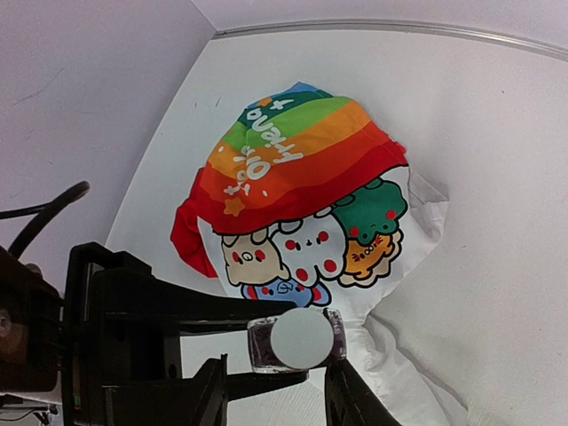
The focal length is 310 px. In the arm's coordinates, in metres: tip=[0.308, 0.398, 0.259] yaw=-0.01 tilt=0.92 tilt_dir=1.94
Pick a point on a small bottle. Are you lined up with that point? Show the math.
Small bottle: at (298, 348)
Where the gripper would land if it went straight down: (284, 366)
Offset right in the picture: about 0.005 m
Offset up in the picture: about 0.006 m
Picture right, in the arm's axes = (cos(yaw), sin(yaw)) = (cos(-0.01), sin(-0.01)) = (1.000, -0.010)
Picture up, in the arm's axes = (-sin(yaw), cos(yaw)) = (0.010, 1.000)
Move = offset right * picture right + offset up * picture up = 0.005 * (1.000, -0.010) + 0.006 * (0.010, 1.000) = (0.005, 0.006) m
Target = tip + move = (0.308, 0.398) + (0.005, 0.006) = (0.313, 0.404) m
Distance to move = sqrt(0.005^2 + 0.006^2) = 0.008 m
Lined up (within 0.02 m)? 0.008 < 0.02, so yes
